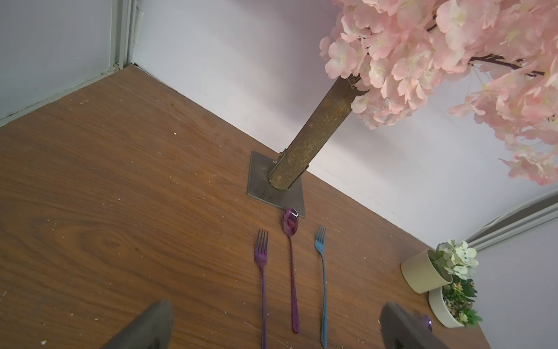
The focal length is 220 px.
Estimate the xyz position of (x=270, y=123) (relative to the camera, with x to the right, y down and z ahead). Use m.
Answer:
(-0.025, -0.130, 0.607)

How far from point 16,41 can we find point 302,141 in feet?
1.45

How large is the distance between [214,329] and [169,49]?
56.0 centimetres

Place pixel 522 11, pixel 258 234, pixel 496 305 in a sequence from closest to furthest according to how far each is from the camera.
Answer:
pixel 522 11 → pixel 258 234 → pixel 496 305

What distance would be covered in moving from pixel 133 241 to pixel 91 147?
0.17m

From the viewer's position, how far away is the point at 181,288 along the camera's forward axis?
0.926 feet

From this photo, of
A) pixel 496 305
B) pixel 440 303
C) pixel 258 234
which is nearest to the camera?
pixel 258 234

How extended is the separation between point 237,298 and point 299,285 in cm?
12.6

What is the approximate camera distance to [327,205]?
2.016 ft

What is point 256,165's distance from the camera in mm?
535

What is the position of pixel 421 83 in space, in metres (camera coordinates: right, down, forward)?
(0.182, -0.109, 0.287)

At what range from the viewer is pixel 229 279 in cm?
32.5

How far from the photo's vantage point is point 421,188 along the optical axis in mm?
704

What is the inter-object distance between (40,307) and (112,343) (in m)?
0.24

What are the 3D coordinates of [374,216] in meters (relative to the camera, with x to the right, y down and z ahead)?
(0.325, 0.136, 0.741)

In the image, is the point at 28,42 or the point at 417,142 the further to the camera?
the point at 417,142

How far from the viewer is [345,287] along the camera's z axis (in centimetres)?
44.8

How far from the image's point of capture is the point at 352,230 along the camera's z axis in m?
0.61

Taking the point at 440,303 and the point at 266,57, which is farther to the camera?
the point at 440,303

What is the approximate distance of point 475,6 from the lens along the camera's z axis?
19.3 centimetres

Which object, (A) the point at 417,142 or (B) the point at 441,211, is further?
(B) the point at 441,211

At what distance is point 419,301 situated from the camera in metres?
0.56

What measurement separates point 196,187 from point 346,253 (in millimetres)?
375
